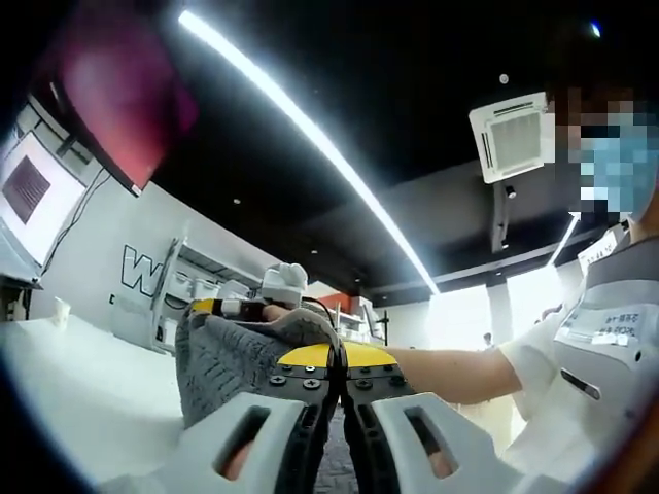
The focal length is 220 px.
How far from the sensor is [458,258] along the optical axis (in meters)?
4.29

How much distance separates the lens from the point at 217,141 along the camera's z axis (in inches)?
87.52

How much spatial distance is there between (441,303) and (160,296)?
19.551 ft

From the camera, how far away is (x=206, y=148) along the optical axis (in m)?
2.27

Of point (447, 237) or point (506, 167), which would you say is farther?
point (447, 237)

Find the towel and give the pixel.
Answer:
(221, 360)

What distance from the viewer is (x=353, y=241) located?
395.5cm

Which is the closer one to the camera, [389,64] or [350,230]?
[389,64]

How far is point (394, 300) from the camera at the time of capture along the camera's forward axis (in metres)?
5.67

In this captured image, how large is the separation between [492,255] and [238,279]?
16.846ft

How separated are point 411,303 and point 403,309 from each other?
0.946ft

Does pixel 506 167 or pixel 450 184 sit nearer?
pixel 506 167

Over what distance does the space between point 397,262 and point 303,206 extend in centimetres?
243.9

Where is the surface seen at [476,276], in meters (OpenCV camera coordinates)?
(3.637, 0.738, 4.615)

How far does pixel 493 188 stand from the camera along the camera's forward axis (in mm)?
2470

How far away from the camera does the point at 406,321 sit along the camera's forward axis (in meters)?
5.44

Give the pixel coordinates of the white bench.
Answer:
[82,397]

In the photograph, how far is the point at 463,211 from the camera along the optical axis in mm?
3039

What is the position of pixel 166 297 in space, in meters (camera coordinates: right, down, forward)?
(-2.035, 0.621, 2.036)
